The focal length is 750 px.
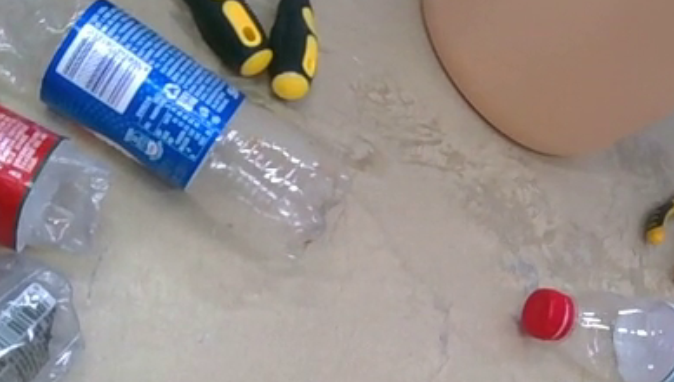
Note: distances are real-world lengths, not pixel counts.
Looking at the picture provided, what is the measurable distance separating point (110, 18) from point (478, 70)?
0.270 m

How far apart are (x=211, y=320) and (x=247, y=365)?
28 mm

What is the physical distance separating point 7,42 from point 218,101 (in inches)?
3.68

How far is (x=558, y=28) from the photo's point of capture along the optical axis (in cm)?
47.7

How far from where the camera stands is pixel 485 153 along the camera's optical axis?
543mm

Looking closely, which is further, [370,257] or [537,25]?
[537,25]

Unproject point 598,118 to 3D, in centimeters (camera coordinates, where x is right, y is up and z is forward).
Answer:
(18.4, 5.0, 52.3)

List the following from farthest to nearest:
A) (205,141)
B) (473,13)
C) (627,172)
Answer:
(627,172) → (473,13) → (205,141)

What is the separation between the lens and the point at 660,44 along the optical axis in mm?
455

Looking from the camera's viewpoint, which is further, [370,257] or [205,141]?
[370,257]

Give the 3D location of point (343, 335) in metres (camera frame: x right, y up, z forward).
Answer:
(0.004, -0.079, 0.402)

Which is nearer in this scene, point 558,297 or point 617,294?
point 558,297

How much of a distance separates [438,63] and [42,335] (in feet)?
1.196

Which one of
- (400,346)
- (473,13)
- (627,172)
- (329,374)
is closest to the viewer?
(329,374)

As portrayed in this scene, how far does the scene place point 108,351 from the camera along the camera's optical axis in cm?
33.1

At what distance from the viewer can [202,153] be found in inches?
13.65

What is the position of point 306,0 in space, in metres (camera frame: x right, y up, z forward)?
(-0.018, 0.115, 0.477)

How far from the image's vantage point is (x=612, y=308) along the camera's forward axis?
1.731ft

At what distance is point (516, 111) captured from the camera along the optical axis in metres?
0.534

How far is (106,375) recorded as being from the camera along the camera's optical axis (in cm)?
32.5

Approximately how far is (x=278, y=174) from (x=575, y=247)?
28.8cm

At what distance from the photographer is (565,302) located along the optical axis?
0.454 m

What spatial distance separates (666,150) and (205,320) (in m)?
0.510
